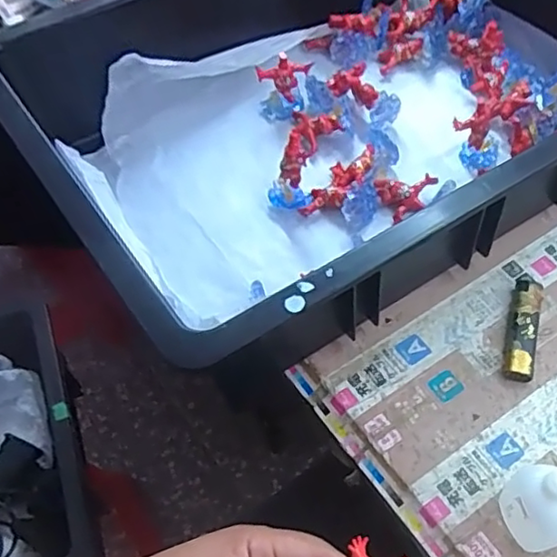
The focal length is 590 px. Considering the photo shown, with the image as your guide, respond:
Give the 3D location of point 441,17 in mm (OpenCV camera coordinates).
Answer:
(152, -228, 567)

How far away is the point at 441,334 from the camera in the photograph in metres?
0.41

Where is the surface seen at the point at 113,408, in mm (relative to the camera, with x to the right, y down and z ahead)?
(-312, 268, 1233)

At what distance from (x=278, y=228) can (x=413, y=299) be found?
0.12m

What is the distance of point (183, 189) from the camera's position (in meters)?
0.52

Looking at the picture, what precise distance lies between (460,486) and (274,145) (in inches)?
12.83

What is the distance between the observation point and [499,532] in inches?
12.71

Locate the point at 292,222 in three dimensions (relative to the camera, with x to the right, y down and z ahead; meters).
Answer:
(0.016, -0.039, 0.487)

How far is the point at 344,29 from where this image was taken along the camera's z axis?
0.58 m

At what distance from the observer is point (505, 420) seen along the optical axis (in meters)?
0.37

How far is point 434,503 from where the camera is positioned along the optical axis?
341mm

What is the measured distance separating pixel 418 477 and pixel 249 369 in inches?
33.01

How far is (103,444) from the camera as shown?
1208 millimetres

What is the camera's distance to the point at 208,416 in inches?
46.67

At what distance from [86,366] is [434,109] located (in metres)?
0.98

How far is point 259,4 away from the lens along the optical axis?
2.059ft
